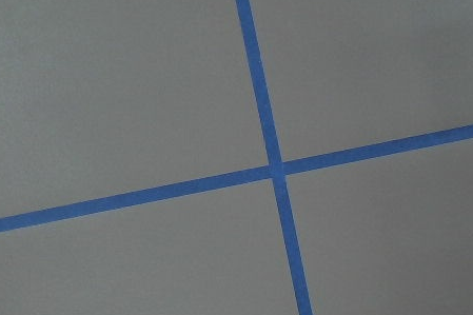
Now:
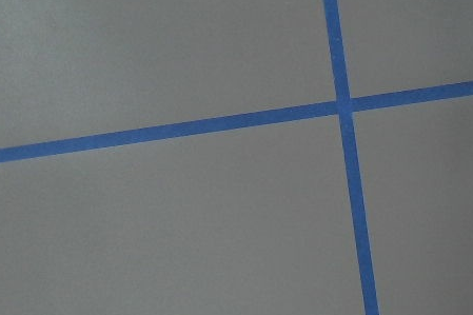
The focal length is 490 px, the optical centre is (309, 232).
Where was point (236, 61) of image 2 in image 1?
[168, 132]
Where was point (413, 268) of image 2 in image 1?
out of view
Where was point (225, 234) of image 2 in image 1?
[167, 302]
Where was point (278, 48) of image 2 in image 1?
[208, 118]
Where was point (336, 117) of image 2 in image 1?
[270, 181]
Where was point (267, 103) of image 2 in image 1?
[200, 171]
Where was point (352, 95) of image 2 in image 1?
[283, 159]
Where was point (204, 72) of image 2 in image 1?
[137, 144]
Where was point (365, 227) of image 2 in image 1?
[304, 286]
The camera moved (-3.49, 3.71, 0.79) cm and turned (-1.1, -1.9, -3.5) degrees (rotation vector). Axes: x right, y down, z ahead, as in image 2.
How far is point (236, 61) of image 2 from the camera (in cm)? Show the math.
In image 1: (168, 132)
Lens distortion: small
Without the rotation = (168, 132) rotated by (1.1, 1.9, 3.5) degrees = (191, 115)
Disparity in y = 115 - 61 = 54 px
Pixels from centre = 115 - 232 = -117 px
Depth = (focal length * move down - pixels from centre * move ahead) / disparity = (490 * 3.71 - (-117) * 0.79) / 54 = (1817.9 - (-92.43)) / 54 = 1910.33 / 54 = 35.4 cm
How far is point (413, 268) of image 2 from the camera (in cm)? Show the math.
In image 1: out of view, so can't triangulate
Depth by eye ~ 36.2 cm
